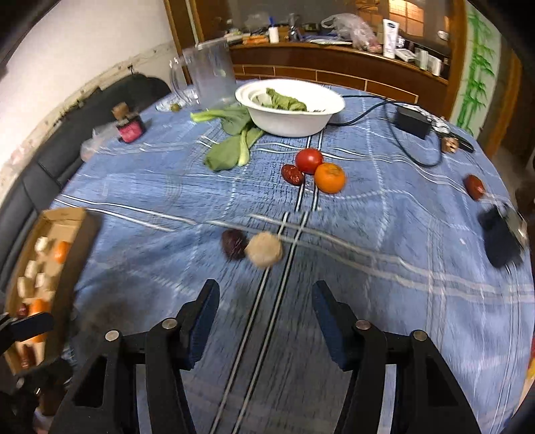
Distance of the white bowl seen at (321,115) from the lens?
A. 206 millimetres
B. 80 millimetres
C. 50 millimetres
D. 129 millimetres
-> A
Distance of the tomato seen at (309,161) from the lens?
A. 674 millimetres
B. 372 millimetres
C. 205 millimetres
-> C
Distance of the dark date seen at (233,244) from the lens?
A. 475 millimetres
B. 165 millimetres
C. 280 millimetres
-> B
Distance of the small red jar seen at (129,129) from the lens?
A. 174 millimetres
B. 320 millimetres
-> B
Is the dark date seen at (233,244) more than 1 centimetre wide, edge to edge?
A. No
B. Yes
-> B
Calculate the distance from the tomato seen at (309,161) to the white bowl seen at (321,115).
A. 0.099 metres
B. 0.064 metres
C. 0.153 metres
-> B
